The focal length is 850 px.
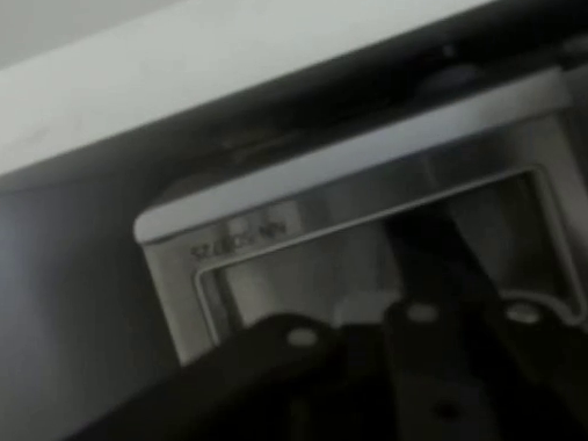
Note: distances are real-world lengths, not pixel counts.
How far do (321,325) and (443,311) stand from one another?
19mm

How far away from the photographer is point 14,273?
204 millimetres

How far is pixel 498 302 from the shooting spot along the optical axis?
0.132 metres

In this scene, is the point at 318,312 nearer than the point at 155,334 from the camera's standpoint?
Yes

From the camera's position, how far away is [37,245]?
8.69 inches

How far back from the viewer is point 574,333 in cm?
12.5

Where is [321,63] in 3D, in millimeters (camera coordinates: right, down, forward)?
(5, -28, 149)

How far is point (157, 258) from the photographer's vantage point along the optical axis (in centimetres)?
16.6

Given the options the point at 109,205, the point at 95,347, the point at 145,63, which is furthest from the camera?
the point at 109,205

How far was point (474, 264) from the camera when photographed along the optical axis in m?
0.148

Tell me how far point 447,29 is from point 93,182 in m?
0.150

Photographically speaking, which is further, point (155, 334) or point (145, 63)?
point (155, 334)

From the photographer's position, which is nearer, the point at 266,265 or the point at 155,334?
the point at 266,265

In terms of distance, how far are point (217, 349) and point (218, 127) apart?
82mm

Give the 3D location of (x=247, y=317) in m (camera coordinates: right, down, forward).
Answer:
(-0.009, 0.019, 0.165)

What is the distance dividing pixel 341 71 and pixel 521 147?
3.6 centimetres

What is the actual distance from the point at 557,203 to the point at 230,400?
7.9 cm

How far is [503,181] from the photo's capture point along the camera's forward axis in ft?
0.515

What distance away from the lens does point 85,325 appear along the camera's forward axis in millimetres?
237

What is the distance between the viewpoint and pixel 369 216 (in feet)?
0.524

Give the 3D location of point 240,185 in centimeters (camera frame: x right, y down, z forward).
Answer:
(-1.0, -0.7, 16.1)

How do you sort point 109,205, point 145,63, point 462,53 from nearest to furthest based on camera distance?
point 145,63 < point 462,53 < point 109,205

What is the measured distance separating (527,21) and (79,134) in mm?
96
